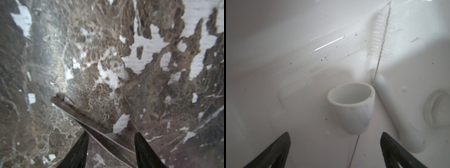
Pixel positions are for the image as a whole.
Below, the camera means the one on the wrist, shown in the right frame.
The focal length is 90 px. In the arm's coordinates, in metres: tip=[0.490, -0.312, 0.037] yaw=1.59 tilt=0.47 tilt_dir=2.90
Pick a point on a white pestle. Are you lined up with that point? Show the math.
White pestle: pixel (396, 116)
Spot straight below the gripper: (332, 131)
Gap right in the image ~ 0.081 m
Gap up in the image ~ 0.013 m
Image right, in the arm's axes = (cos(yaw), sin(yaw)) = (cos(1.59), sin(1.59)) = (-0.019, 1.000)
Image up, in the arm's axes = (-sin(yaw), cos(yaw)) = (-1.000, -0.019)
Move = gap right * image right + gap up * image up = 0.081 * (-0.019, 1.000) + 0.013 * (-1.000, -0.019) = (-0.015, 0.081) m
New position = tip + move = (0.490, -0.312) + (-0.015, 0.081) = (0.475, -0.231) m
Distance to move = sqrt((-0.015)**2 + 0.081**2) = 0.082 m
Lined up (within 0.02 m)? 0.082 >= 0.02, so no
